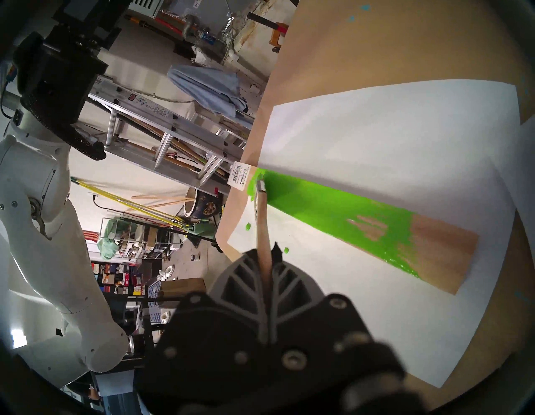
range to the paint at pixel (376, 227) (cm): 13.9
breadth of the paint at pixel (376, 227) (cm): 3.7
